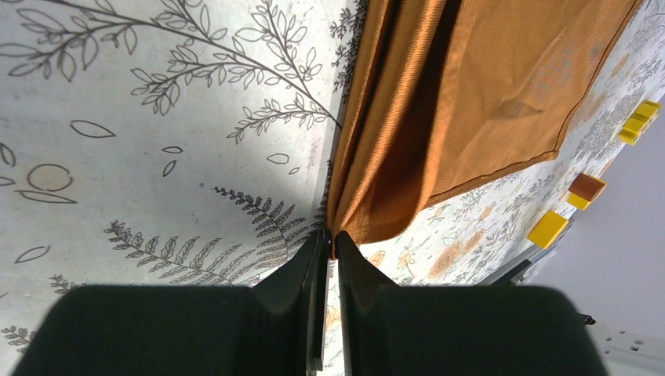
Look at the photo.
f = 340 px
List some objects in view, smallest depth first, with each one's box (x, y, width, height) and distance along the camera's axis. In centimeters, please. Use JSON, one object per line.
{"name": "brown block", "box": [569, 174, 37, 28], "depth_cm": 45.6}
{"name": "yellow block", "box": [527, 211, 42, 38], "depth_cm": 46.2}
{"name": "yellow block", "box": [567, 193, 24, 17], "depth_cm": 49.7}

